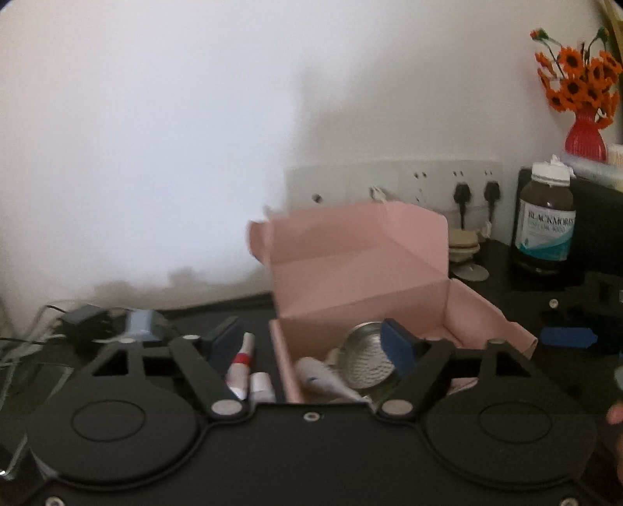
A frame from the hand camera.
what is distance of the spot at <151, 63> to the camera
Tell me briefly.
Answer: Approximately 27.1 centimetres.
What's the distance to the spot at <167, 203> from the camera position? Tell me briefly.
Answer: About 33.7 centimetres from the camera.
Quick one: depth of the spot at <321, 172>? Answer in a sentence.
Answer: The depth is 37.6 centimetres.
